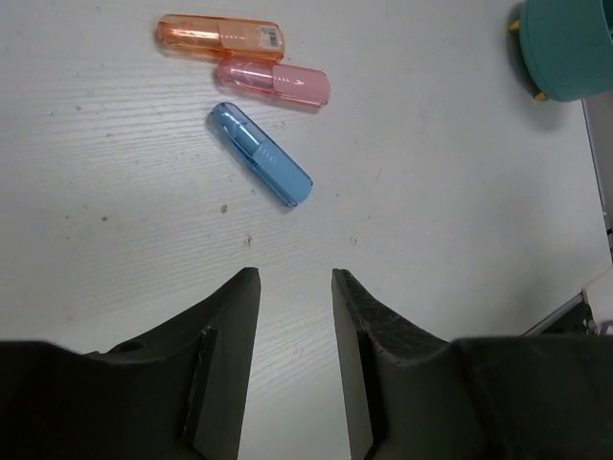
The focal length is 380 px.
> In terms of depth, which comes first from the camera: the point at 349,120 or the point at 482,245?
The point at 349,120
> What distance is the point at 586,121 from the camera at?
Roughly 22 inches
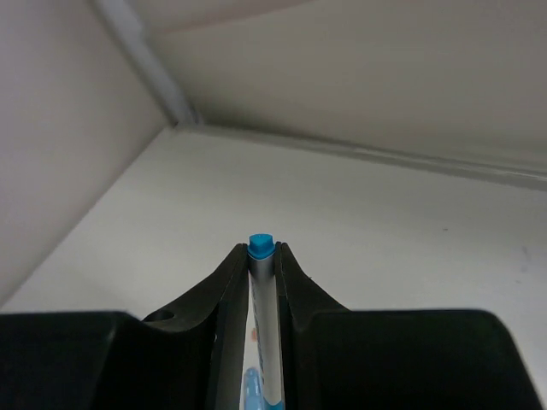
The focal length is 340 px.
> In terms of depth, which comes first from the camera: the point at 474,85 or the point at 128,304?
The point at 474,85
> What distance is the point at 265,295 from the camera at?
Roughly 6 inches
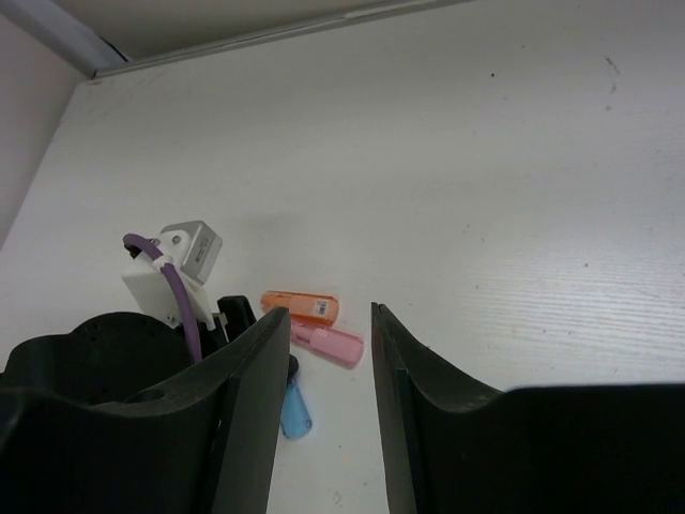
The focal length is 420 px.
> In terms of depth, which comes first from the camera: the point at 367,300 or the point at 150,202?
The point at 367,300
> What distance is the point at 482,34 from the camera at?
Roughly 18 inches
